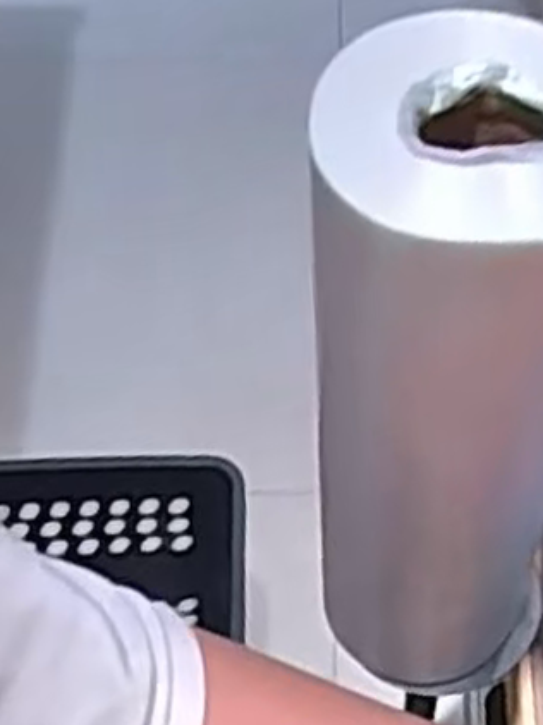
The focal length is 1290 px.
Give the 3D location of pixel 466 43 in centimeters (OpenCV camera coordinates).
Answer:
(5.4, -8.6, 36.0)

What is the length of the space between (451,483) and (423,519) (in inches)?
0.91

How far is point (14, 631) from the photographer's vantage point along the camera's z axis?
0.357m

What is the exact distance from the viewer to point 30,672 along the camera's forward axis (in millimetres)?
360

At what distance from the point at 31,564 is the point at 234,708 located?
7.8cm

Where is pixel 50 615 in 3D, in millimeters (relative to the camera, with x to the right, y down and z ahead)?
(-61, 70, 360)

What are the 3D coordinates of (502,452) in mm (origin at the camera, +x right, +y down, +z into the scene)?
(81, 32, 449)

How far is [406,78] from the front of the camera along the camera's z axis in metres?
0.355

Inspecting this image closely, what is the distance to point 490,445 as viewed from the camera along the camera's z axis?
44.5cm

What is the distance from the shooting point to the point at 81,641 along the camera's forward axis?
36.2 cm

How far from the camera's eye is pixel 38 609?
14.15 inches

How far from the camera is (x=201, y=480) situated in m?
1.179

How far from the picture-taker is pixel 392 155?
1.141 ft

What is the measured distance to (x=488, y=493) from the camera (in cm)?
46.2
